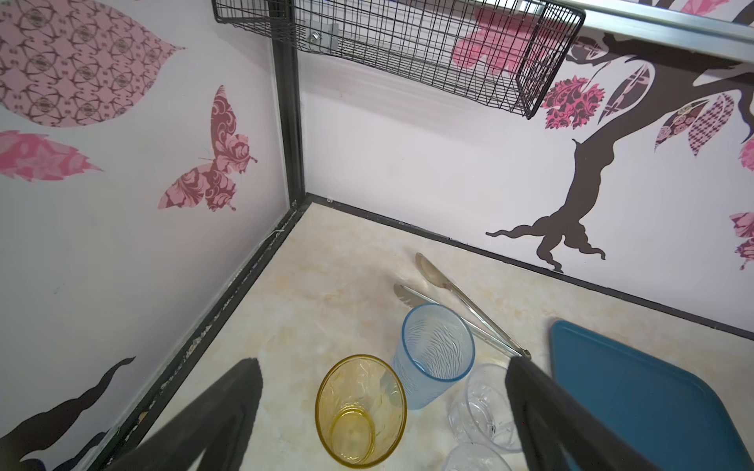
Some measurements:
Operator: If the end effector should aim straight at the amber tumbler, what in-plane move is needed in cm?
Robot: 2.6 to the left and 26.5 down
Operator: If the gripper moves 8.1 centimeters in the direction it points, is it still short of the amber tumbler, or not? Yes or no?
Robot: yes
